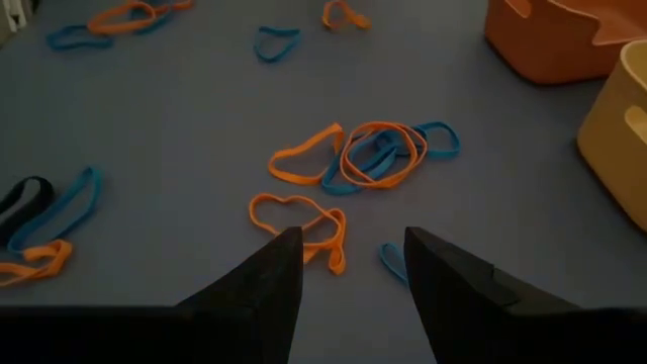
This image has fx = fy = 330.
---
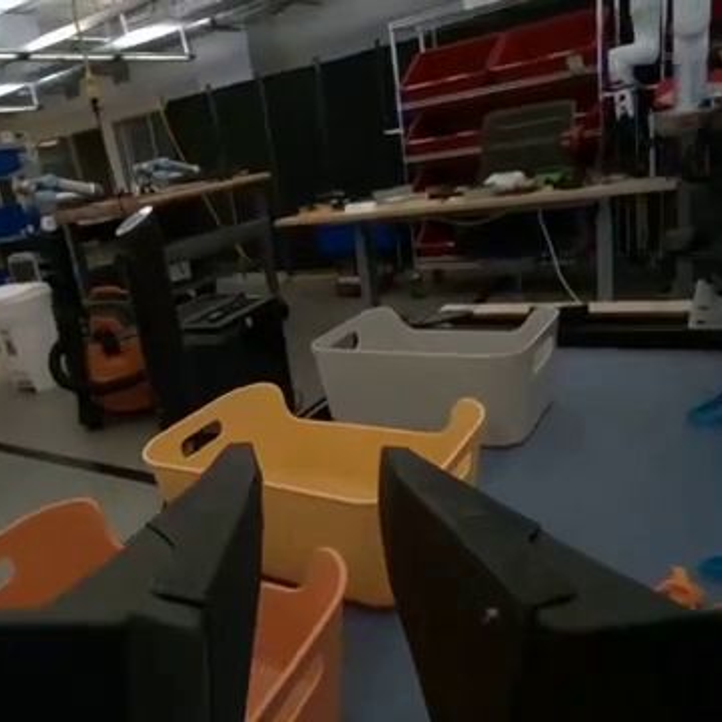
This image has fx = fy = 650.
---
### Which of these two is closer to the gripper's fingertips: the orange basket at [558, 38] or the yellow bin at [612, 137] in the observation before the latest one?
the yellow bin

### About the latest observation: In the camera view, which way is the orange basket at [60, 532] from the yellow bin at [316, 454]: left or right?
left

